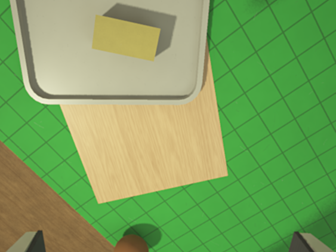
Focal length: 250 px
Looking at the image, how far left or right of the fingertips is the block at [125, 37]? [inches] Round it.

1 inch left

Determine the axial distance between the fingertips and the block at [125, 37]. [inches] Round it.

9 inches

